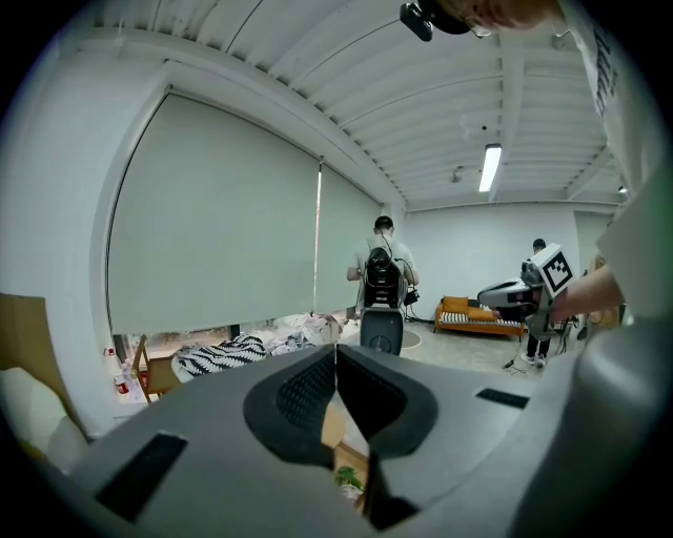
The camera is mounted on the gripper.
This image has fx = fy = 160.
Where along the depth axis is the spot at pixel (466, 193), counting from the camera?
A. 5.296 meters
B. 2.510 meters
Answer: B
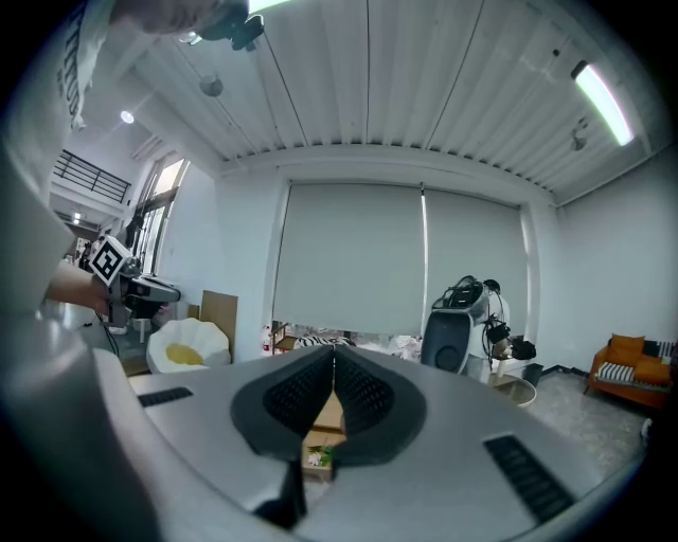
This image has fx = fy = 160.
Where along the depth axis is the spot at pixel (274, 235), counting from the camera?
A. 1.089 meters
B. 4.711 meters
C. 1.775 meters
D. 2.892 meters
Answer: C
